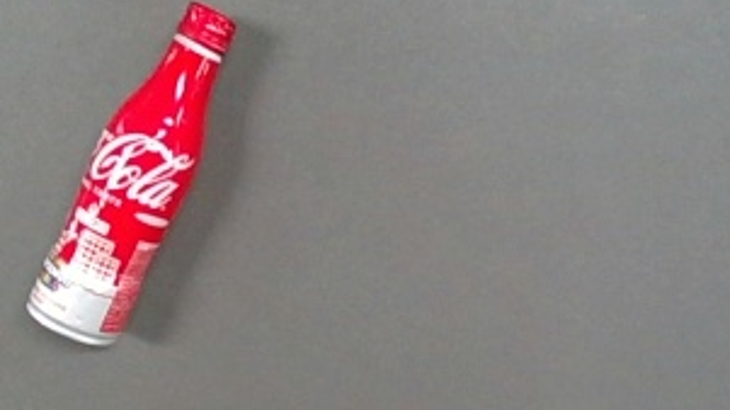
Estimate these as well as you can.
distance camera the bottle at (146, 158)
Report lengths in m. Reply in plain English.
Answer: The camera is separated from the bottle at (146, 158) by 0.490 metres.
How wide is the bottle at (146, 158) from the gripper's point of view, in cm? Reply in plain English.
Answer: The width of the bottle at (146, 158) is 5.2 centimetres.
